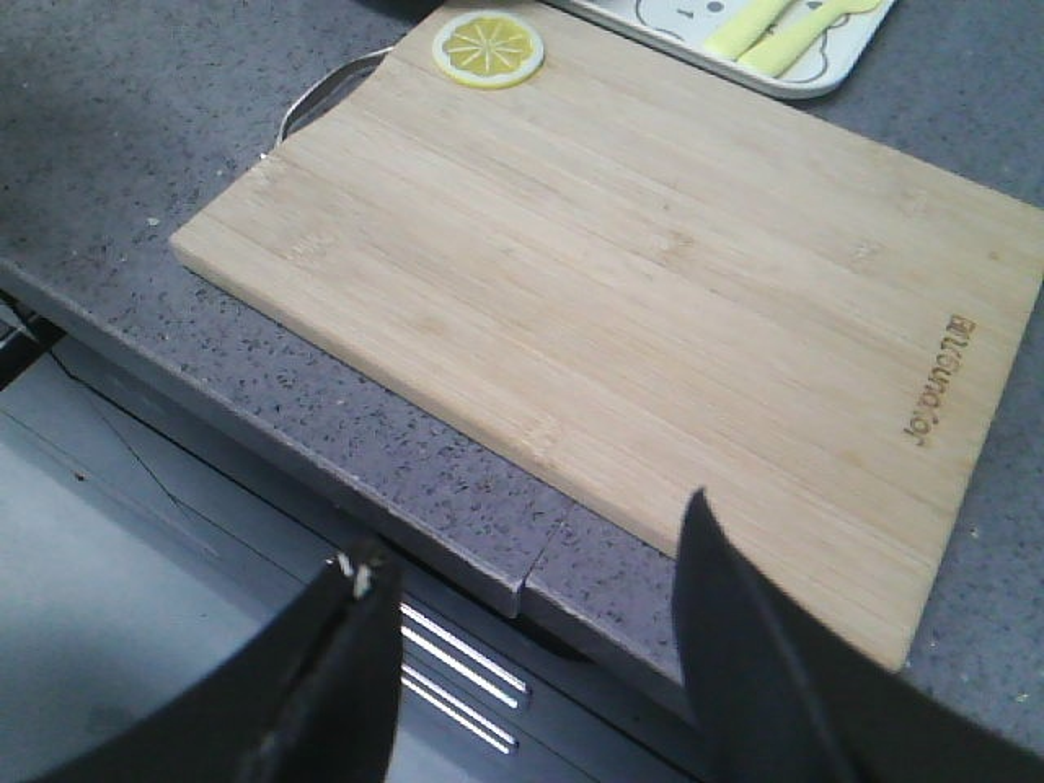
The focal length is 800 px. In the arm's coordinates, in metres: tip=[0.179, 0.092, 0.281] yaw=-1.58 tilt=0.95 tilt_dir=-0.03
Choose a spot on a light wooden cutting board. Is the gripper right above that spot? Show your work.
Light wooden cutting board: pixel (661, 284)
Spot straight below the gripper: (523, 768)
Gap right in the picture ≈ 0.061 m
Gap up in the picture ≈ 0.187 m
Picture right, in the arm's axes = (cos(yaw), sin(yaw)) = (cos(-1.58), sin(-1.58)) = (-0.009, -1.000)
Picture up, in the arm's axes = (-sin(yaw), cos(yaw)) = (1.000, -0.009)
Move = gap right × picture right + gap up × picture up = 0.061 × (-0.009, -1.000) + 0.187 × (1.000, -0.009) = (0.186, -0.063) m
Goal = tip + move = (0.179, 0.092) + (0.186, -0.063) = (0.365, 0.029) m
Length of the move = √(0.186² + (-0.063)²) = 0.196 m
Lined up (within 0.02 m)? 0.196 ≥ 0.02, so no
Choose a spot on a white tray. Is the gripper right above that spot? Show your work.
White tray: pixel (827, 66)
Spot straight below the gripper: (523, 768)
Gap right in the picture ≈ 0.172 m
Gap up in the picture ≈ 0.351 m
Picture right, in the arm's axes = (cos(yaw), sin(yaw)) = (cos(-1.58), sin(-1.58)) = (-0.009, -1.000)
Picture up, in the arm's axes = (-sin(yaw), cos(yaw)) = (1.000, -0.009)
Move = gap right × picture right + gap up × picture up = 0.172 × (-0.009, -1.000) + 0.351 × (1.000, -0.009) = (0.349, -0.175) m
Goal = tip + move = (0.179, 0.092) + (0.349, -0.175) = (0.528, -0.083) m
Length of the move = √(0.349² + (-0.175)²) = 0.390 m
Lined up (within 0.02 m)? 0.390 ≥ 0.02, so no
